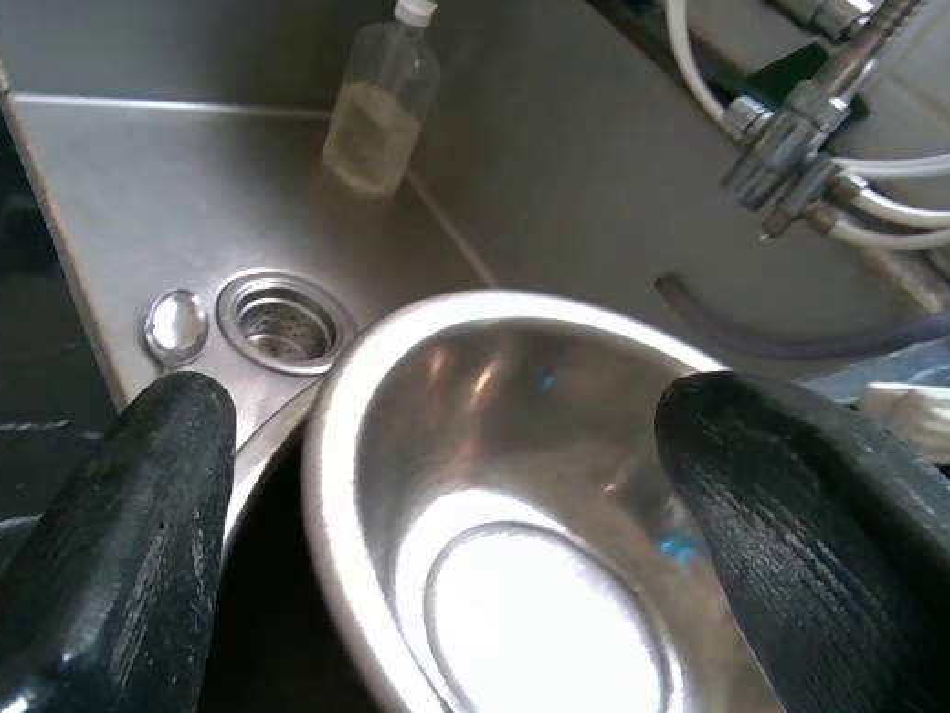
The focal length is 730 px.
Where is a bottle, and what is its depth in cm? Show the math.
Pixel: (391, 72)
Edge pixels: (345, 78), (429, 103)
Size in pixels = √((429 − 345)² + (103 − 78)²) = 88 px
Physical size ≈ 7.3 cm
Distance from the camera = focal length × physical size ÷ size in pixels = 730 × 7.3 ÷ 88 = 60.6 cm
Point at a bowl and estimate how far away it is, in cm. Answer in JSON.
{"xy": [525, 598], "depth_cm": 15.8}
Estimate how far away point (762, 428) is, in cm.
8.0
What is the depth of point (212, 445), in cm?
8.4
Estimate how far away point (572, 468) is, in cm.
16.8
